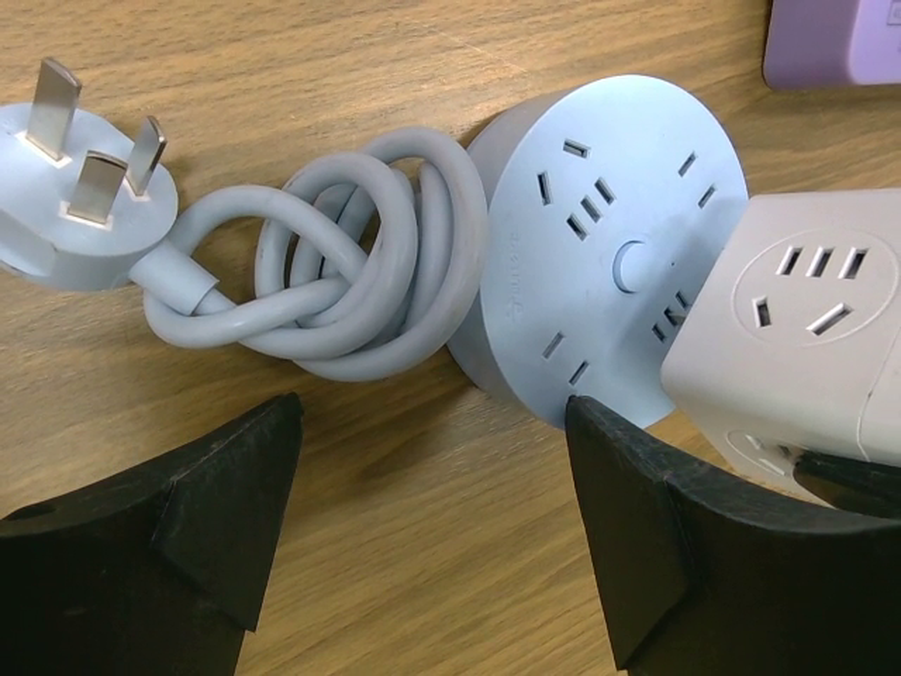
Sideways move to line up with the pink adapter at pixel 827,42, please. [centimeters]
Best guess: 13 cm right.
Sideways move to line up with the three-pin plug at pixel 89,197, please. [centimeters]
Best guess: 6 cm left.
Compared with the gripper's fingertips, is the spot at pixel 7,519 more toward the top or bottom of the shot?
The spot at pixel 7,519 is nearer the bottom of the shot than the gripper's fingertips.
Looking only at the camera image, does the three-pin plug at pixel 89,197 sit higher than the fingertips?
Yes.
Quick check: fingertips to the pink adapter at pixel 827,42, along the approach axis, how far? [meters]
About 0.10 m along the axis.
